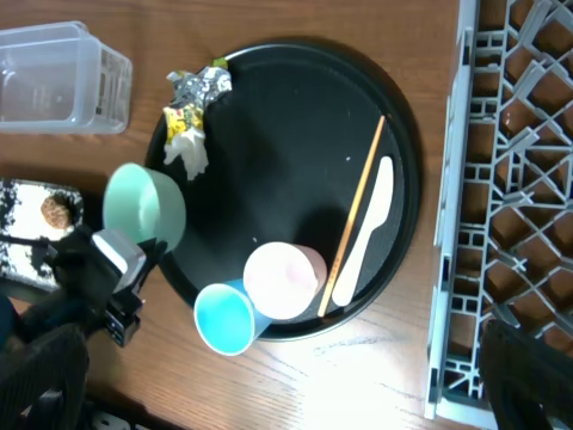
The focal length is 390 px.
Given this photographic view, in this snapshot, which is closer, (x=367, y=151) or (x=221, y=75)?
(x=367, y=151)

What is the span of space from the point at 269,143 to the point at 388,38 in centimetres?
18.3

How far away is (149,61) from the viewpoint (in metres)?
0.56

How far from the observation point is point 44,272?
61.9 centimetres

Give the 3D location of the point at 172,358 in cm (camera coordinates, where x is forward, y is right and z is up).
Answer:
(53.9, -15.9, -20.1)

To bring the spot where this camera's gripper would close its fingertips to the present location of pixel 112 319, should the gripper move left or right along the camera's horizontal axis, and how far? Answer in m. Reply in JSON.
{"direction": "left", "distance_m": 0.154}

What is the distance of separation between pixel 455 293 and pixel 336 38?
319mm

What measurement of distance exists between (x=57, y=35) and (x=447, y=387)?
2.105 ft

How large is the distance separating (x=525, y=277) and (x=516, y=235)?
0.138ft

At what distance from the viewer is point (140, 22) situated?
562 millimetres

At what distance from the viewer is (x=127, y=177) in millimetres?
454

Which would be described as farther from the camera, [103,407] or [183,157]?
[103,407]

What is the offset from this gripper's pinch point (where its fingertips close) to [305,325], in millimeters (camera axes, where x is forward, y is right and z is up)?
(371, 23, -98)

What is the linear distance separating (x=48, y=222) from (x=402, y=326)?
0.54 m

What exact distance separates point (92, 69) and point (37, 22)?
0.873ft

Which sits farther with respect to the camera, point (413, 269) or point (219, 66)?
point (219, 66)

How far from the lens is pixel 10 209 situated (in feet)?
2.15

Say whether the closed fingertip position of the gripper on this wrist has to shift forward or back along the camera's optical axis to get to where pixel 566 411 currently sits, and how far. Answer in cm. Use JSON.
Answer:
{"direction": "back", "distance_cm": 3.0}

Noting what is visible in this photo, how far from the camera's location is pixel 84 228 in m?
0.32

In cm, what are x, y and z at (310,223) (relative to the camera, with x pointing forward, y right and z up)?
(46.5, 2.9, -1.1)

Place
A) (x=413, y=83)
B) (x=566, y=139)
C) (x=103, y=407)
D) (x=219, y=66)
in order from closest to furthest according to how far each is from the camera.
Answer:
1. (x=566, y=139)
2. (x=413, y=83)
3. (x=219, y=66)
4. (x=103, y=407)

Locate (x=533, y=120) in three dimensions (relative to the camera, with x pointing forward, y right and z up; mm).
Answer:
(383, 245, 94)

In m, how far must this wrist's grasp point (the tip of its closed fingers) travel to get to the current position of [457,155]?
0.28

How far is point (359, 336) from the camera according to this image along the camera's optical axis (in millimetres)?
450

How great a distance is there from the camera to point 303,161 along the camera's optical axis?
46.9cm

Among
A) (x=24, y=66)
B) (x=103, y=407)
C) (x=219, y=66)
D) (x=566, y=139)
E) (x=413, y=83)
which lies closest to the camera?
(x=566, y=139)

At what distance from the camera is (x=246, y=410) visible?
19.68 inches
